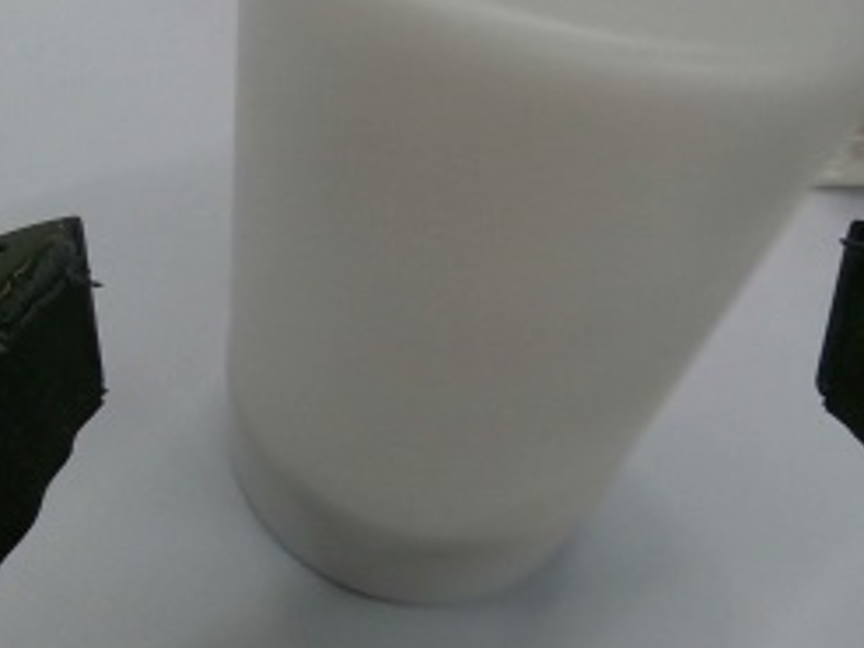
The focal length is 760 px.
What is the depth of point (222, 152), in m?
0.238
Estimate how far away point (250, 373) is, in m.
0.133
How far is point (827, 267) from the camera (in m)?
0.238
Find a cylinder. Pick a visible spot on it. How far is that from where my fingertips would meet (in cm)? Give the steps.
Where the fingertips would meet: pixel (448, 248), depth: about 11.2 cm
Cylinder: pixel (568, 29), depth: about 7.0 cm
Forward = object depth - fingertip depth = 7.0 - 11.2 = -4.2 cm
Right of the fingertips: about 0.7 cm
Down from the fingertips: about -2.1 cm
Straight-line distance = sqrt(forward^2 + right^2 + down^2) = sqrt((-4.2)^2 + 0.7^2 + (-2.1)^2) = 4.7 cm
